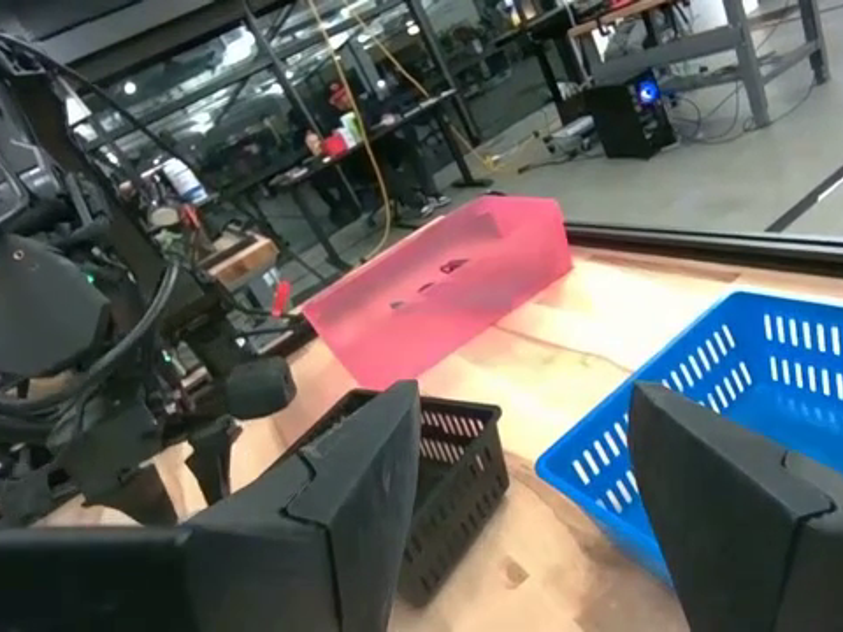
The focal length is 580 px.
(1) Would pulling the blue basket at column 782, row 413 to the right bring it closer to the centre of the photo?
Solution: no
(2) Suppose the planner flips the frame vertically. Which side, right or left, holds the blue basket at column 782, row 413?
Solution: right
